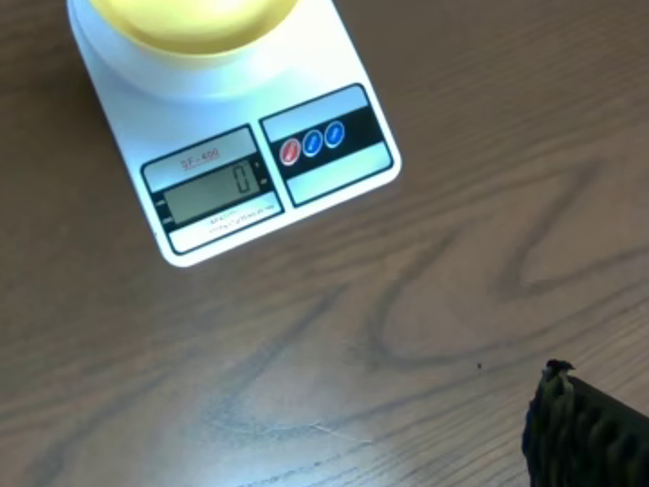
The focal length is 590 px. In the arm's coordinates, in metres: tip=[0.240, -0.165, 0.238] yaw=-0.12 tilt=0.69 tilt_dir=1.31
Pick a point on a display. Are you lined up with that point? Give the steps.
Display: pixel (206, 193)
Where the gripper would land, going straight down: (207, 354)
Error right in the picture ≈ -0.004 m
Error up in the picture ≈ 0.088 m
Picture right, in the arm's axes = (cos(yaw), sin(yaw)) = (cos(-0.12), sin(-0.12)) = (0.993, -0.120)
Picture up, in the arm's axes = (-sin(yaw), cos(yaw)) = (0.120, 0.993)
Move = error right × picture right + error up × picture up = -0.004 × (0.993, -0.120) + 0.088 × (0.120, 0.993) = (0.007, 0.088) m
Target = tip + move = (0.240, -0.165) + (0.007, 0.088) = (0.247, -0.077) m
Length of the move = √(0.007² + 0.088²) = 0.088 m
Lined up (within 0.02 m)? 0.088 ≥ 0.02, so no
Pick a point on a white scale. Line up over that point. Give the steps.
White scale: pixel (253, 156)
Where the gripper would land, going straight down: (207, 354)
Error right in the picture ≈ 0.022 m
Error up in the picture ≈ 0.110 m
Picture right, in the arm's axes = (cos(yaw), sin(yaw)) = (cos(-0.12), sin(-0.12)) = (0.993, -0.120)
Picture up, in the arm's axes = (-sin(yaw), cos(yaw)) = (0.120, 0.993)
Move = error right × picture right + error up × picture up = 0.022 × (0.993, -0.120) + 0.110 × (0.120, 0.993) = (0.035, 0.107) m
Target = tip + move = (0.240, -0.165) + (0.035, 0.107) = (0.275, -0.058) m
Length of the move = √(0.035² + 0.107²) = 0.113 m
Already lined up (within 0.02 m)? 0.113 ≥ 0.02, so no
